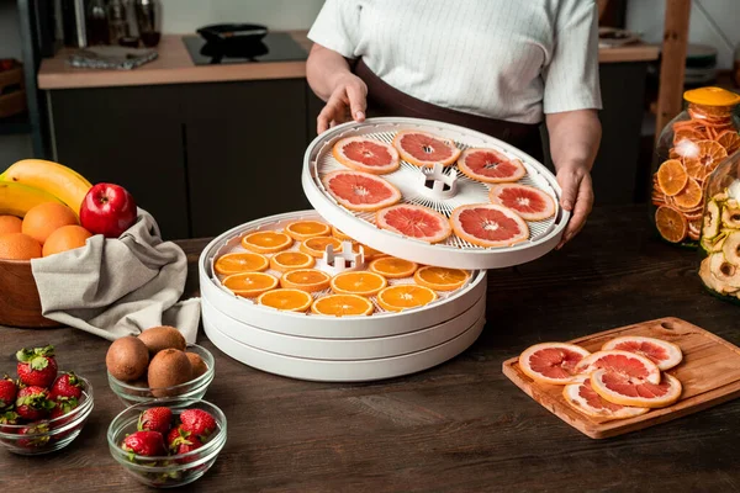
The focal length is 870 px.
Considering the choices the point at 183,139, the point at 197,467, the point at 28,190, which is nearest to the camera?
the point at 197,467

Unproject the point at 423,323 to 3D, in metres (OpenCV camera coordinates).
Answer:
(0.08, 0.11, 1.25)

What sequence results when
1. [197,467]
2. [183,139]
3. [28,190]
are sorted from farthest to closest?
1. [183,139]
2. [28,190]
3. [197,467]

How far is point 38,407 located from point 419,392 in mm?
512

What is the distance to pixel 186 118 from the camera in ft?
10.2

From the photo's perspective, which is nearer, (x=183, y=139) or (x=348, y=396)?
(x=348, y=396)

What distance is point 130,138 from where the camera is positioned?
3.08m

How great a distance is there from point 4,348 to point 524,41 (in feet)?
3.67

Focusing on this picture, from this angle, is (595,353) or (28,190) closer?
(595,353)

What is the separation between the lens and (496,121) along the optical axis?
1.83m

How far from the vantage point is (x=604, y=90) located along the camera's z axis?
3.37 meters

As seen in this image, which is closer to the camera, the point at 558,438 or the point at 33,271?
the point at 558,438

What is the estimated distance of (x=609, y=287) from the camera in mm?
1581

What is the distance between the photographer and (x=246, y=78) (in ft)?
10.1

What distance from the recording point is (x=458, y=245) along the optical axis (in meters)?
1.35

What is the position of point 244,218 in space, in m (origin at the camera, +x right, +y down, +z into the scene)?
(-0.47, -0.11, 3.28)

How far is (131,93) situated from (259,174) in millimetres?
542

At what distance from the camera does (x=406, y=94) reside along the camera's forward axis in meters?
1.86

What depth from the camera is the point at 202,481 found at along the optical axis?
1.05 metres

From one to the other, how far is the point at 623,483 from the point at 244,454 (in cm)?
47

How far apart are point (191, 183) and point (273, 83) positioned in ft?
1.56

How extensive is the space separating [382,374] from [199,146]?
2.06 metres

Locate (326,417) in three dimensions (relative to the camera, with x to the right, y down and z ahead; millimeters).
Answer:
(-60, 233, 1180)
